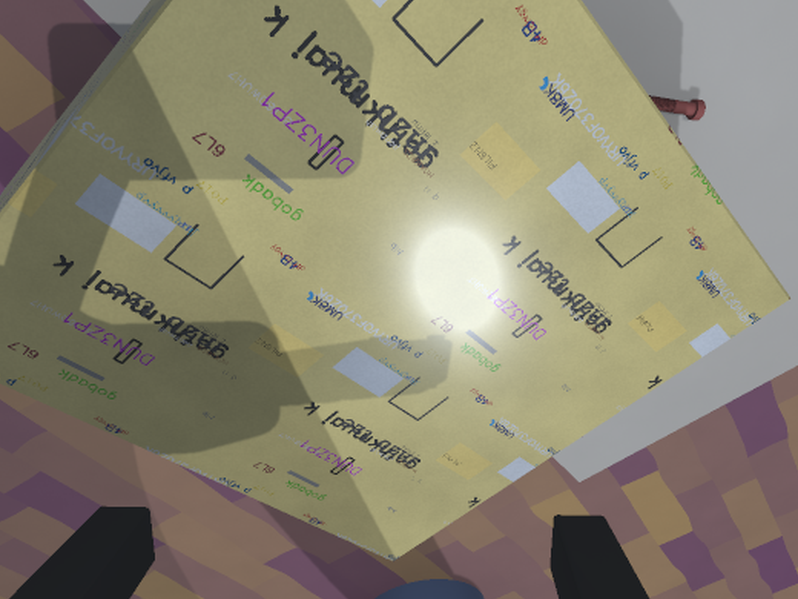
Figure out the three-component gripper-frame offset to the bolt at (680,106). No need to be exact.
right by 11 cm / up by 7 cm / forward by 18 cm
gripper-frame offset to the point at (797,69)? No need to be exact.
right by 15 cm / up by 8 cm / forward by 19 cm
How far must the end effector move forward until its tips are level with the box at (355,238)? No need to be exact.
9 cm
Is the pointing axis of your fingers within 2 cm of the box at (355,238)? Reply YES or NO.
NO
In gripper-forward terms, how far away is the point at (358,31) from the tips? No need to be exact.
7 cm
